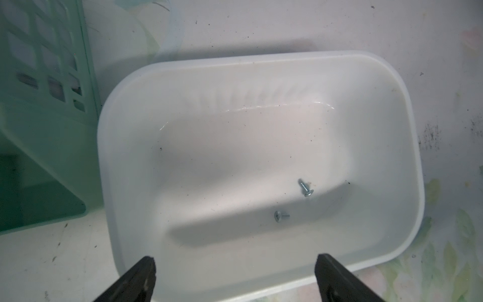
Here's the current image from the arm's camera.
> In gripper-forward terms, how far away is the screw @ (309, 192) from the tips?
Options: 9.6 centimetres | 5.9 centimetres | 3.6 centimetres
9.6 centimetres
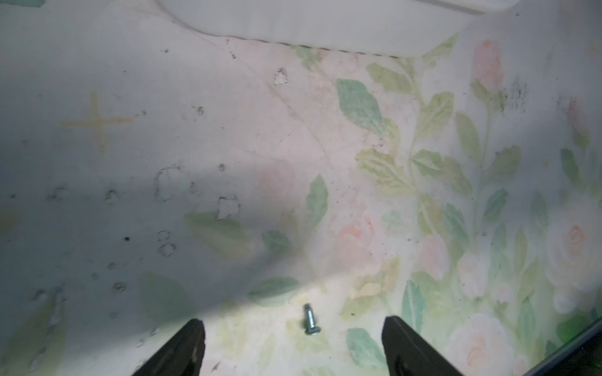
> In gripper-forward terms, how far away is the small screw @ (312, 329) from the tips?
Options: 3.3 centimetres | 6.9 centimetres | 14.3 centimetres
3.3 centimetres
